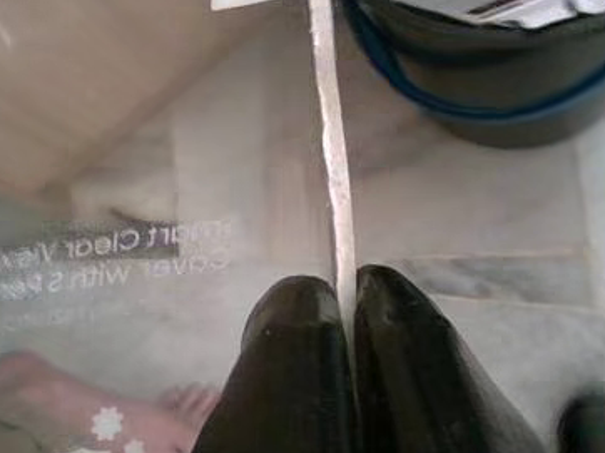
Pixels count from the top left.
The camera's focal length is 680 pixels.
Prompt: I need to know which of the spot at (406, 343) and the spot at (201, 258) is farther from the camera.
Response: spot at (201, 258)

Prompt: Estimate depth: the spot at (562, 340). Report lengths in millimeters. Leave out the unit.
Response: 645

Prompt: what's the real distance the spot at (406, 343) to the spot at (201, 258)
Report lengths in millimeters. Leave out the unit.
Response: 68

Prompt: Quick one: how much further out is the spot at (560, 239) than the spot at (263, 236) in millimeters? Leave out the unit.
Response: 545

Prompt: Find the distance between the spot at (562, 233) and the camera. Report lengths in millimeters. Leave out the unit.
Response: 679

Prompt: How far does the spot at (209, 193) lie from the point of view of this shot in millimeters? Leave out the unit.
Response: 141

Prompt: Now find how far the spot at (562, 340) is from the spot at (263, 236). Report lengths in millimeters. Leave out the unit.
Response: 582

